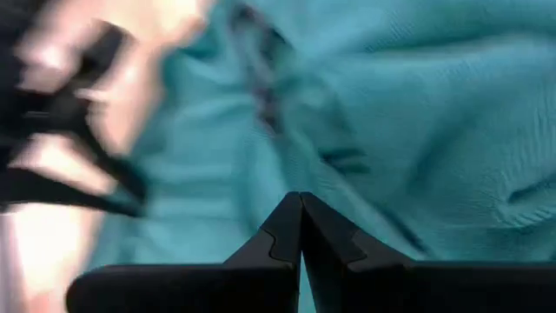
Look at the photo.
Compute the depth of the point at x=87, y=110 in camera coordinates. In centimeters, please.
It's 18.0 centimeters away.

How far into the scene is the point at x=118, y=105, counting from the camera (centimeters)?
Roughly 24.2 centimeters from the viewpoint.

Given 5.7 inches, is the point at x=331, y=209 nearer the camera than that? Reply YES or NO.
YES

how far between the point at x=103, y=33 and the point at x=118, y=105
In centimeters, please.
About 7.1 centimeters.

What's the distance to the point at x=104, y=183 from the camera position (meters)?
The depth is 0.197 meters.

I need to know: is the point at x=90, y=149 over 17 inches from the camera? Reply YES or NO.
NO

